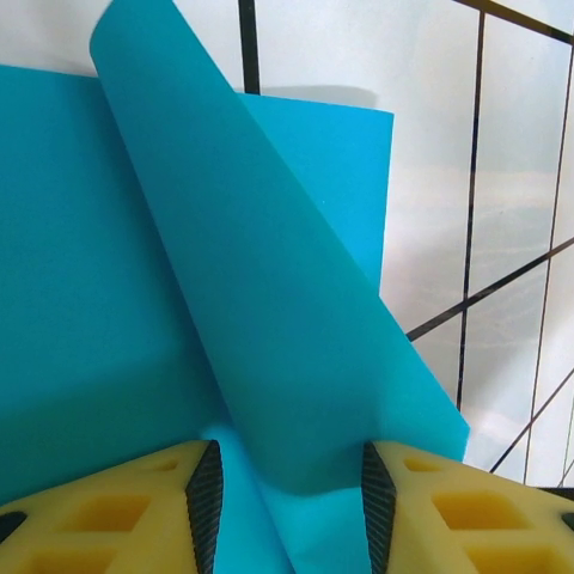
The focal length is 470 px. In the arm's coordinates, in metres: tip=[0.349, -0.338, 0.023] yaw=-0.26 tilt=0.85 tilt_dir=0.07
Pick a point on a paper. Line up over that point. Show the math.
Paper: pixel (49, 239)
Going straight down, the gripper lands at: (291, 462)
Offset right in the image ~ -0.036 m
Offset up in the image ~ 0.046 m
Image right, in the arm's axes = (cos(yaw), sin(yaw)) = (cos(-0.26), sin(-0.26)) = (0.966, -0.257)
Image up, in the arm's axes = (-sin(yaw), cos(yaw)) = (0.257, 0.966)
Move = offset right * image right + offset up * image up = -0.036 * (0.966, -0.257) + 0.046 * (0.257, 0.966) = (-0.023, 0.054) m
New position = tip + move = (0.349, -0.338) + (-0.023, 0.054) = (0.326, -0.284) m
Length of the move = sqrt((-0.023)**2 + 0.054**2) = 0.059 m
Lined up to begin with (within 0.02 m)? 0.059 >= 0.02, so no
